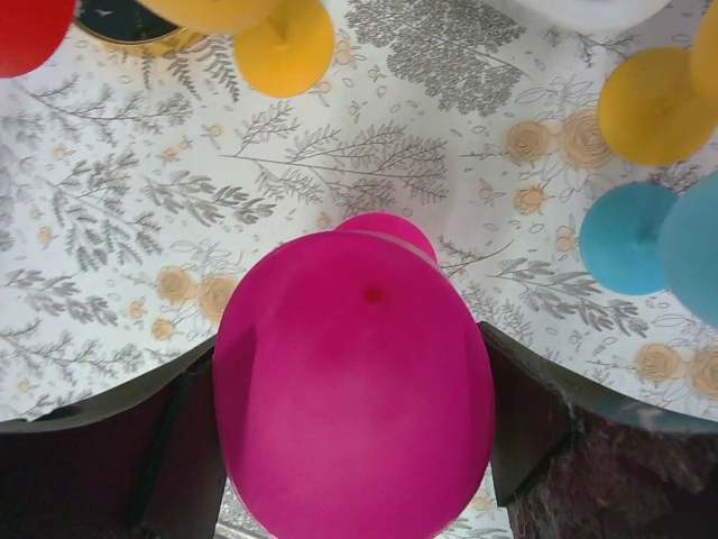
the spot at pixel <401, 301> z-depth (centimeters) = 10.1
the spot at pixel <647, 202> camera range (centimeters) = 28.9
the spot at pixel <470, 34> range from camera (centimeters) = 29.6
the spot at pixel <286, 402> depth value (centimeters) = 10.3
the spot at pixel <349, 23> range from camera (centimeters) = 30.6
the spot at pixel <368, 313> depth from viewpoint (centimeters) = 10.1
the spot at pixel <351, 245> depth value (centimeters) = 10.1
